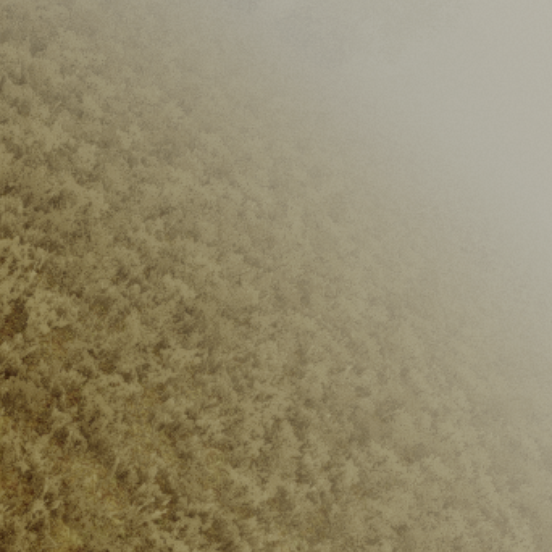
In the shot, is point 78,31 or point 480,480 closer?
point 480,480

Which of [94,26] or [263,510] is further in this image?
[94,26]

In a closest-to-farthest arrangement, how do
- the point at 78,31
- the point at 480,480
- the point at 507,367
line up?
the point at 480,480 < the point at 78,31 < the point at 507,367

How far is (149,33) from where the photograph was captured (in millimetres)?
18310

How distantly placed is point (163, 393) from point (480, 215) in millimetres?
30746

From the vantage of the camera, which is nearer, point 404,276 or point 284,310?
point 284,310

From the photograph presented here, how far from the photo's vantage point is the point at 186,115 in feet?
46.2

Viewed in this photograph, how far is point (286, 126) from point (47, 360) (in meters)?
16.4

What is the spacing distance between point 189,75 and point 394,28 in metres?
33.1

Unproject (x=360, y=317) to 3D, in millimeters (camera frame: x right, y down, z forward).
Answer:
(1712, 880, 11393)

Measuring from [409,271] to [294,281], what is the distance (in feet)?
21.6

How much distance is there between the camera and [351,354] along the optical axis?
10674 mm

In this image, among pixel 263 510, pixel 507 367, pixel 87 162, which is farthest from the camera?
pixel 507 367

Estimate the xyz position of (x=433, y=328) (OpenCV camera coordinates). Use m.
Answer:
(4.06, 1.41, 14.62)

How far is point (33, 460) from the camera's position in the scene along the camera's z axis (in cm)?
464

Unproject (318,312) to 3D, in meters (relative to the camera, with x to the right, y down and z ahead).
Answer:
(0.80, 0.74, 10.73)

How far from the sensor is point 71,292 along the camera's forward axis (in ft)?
22.6

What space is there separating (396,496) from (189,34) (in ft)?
63.8

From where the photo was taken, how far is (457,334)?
14.8 meters

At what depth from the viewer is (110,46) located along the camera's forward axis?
1331 cm

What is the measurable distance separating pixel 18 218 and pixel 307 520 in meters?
5.60

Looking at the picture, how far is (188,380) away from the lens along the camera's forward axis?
727 centimetres

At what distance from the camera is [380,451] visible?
8.22 meters
